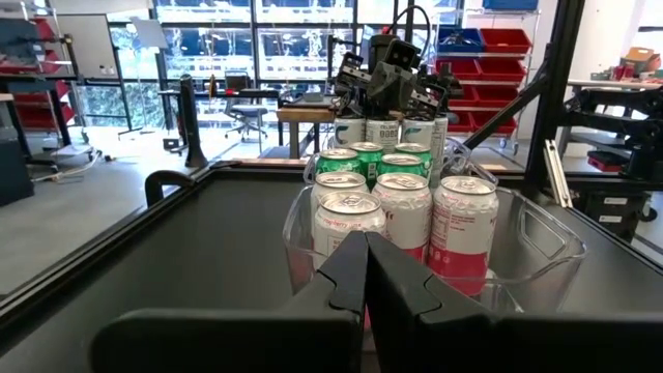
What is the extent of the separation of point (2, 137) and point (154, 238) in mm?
3526

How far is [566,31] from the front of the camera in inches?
24.41

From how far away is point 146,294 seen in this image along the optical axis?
0.334 meters

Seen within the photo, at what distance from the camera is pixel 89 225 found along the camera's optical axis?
85.44 inches

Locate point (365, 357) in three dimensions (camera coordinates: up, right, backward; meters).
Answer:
(-0.136, 0.024, -0.271)

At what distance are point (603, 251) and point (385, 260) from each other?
1.591 ft

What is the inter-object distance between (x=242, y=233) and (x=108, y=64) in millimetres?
4500

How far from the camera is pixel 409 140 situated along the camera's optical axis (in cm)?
53.5

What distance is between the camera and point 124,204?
2459 mm

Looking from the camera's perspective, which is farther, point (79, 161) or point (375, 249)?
point (79, 161)

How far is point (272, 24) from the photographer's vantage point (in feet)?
12.283

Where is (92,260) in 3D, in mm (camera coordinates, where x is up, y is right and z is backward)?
(-83, -285, -390)

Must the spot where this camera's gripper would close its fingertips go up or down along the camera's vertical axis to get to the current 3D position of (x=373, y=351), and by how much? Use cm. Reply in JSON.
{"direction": "down", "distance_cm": 11.5}

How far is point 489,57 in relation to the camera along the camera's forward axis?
327.6 cm

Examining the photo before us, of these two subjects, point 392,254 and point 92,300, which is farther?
point 92,300

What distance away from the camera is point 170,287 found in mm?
347

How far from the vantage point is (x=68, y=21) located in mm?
3709

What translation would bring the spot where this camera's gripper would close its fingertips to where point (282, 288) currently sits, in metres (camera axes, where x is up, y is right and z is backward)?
(-0.084, -0.065, -0.238)

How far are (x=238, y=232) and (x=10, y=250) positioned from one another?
7.398ft

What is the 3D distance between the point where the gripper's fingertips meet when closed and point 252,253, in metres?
0.325

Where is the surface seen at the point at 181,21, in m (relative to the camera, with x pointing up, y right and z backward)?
(1.917, -1.743, -3.782)

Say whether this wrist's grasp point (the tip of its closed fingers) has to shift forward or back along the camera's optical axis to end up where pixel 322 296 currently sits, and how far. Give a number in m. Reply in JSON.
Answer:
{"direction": "back", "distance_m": 0.046}

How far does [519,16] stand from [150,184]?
3.834m

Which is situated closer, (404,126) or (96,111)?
(404,126)

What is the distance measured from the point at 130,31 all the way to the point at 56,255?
3.004 metres

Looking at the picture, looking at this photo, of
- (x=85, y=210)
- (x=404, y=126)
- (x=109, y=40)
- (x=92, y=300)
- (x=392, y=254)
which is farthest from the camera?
(x=109, y=40)

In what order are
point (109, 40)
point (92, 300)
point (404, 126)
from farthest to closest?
point (109, 40) > point (404, 126) > point (92, 300)
